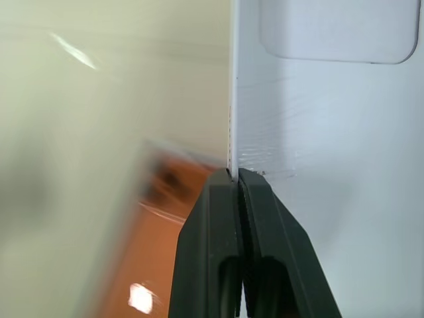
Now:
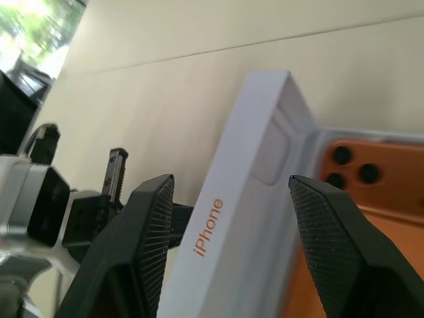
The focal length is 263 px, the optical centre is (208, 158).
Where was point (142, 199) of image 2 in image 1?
on the gripper
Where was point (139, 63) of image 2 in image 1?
out of view
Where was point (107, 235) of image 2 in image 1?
on the gripper
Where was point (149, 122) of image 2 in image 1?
out of view
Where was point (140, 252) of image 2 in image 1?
on the gripper
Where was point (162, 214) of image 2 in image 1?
on the gripper
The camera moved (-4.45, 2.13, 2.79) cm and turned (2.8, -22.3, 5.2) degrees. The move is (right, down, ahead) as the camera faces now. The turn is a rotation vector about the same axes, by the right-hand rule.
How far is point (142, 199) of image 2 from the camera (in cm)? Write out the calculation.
Match in image 1: it moves with the camera, so can't triangulate
Depth ≈ 7.5 cm
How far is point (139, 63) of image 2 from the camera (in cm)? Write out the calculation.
Match in image 1: out of view, so can't triangulate
Depth ≈ 44.7 cm
